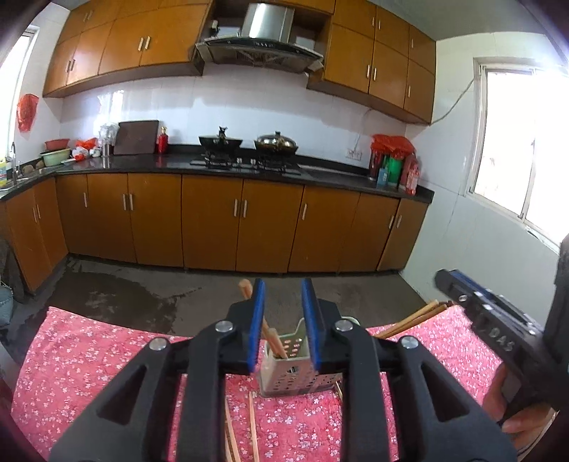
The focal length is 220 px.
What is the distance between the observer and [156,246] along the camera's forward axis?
52.93 inches

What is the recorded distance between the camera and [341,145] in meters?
1.857

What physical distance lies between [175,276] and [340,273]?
1338mm

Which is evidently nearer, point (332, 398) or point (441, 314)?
point (332, 398)

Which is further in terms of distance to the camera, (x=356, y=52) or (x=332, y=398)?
(x=356, y=52)

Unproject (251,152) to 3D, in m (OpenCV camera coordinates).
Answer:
(-0.242, -0.610, 1.598)

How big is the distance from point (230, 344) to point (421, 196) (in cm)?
200.9

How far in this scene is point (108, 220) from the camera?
117.5cm

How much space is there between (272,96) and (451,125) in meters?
1.577

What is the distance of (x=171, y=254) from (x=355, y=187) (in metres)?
1.367

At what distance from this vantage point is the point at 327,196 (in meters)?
1.427

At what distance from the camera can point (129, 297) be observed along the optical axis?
3.725 ft

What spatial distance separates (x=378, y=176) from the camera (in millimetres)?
1776

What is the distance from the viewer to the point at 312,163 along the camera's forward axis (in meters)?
1.874

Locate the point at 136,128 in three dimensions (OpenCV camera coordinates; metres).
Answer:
(-1.248, -0.878, 1.386)

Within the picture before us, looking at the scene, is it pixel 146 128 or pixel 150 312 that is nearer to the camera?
pixel 150 312

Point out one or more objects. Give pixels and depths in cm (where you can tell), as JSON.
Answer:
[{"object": "pink floral tablecloth", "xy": [82, 361]}, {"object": "perforated metal utensil holder", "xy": [287, 376], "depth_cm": 25.1}]

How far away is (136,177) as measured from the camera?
1.112 metres
